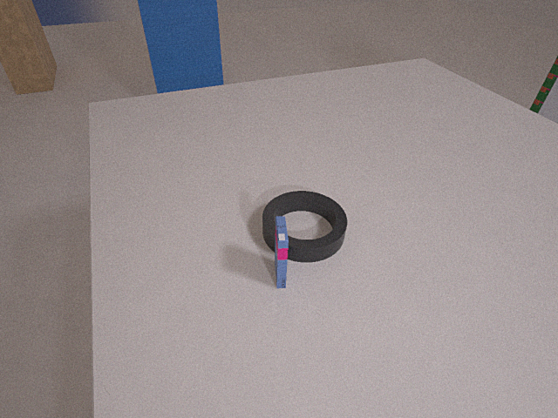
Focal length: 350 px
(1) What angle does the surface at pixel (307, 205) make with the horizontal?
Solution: 90°.
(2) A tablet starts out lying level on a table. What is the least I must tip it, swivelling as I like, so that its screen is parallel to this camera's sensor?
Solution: 49°.
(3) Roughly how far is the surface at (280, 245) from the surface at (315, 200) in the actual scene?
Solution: 14 cm.
